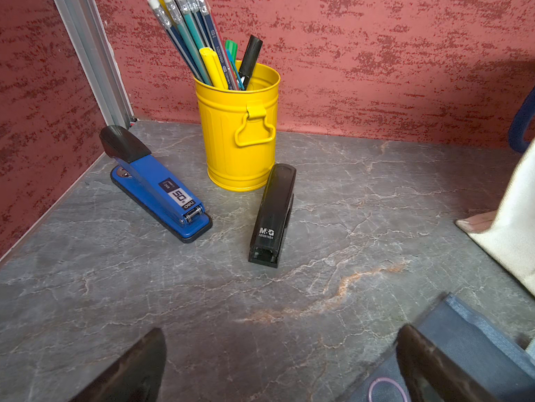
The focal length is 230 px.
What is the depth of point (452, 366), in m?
0.071
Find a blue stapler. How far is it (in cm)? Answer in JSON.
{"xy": [156, 186], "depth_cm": 22.6}
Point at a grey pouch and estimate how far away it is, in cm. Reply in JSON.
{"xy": [473, 345], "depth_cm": 19.2}
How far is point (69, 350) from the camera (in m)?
0.167
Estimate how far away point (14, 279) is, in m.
0.198
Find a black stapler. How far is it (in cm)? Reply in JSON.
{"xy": [272, 215], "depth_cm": 21.9}
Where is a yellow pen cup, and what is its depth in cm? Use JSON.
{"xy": [239, 136], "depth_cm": 24.5}
